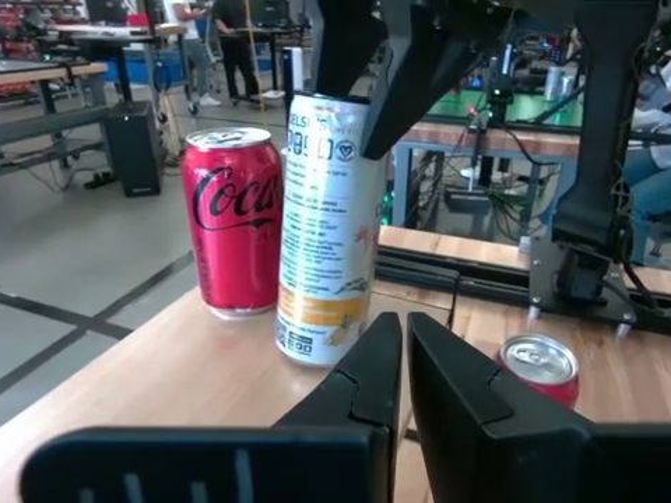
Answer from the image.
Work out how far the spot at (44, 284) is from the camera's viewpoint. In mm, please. Approximately 2301 millimeters.
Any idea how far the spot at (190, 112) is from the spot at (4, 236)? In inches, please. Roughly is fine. They're about 112 inches apart.
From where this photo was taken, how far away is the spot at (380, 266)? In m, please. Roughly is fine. Close to 0.67 meters.
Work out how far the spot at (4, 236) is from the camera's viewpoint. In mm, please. It's 2752 millimeters away.
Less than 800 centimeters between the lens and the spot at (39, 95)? yes
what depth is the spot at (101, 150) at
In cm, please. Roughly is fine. Its depth is about 384 centimeters.
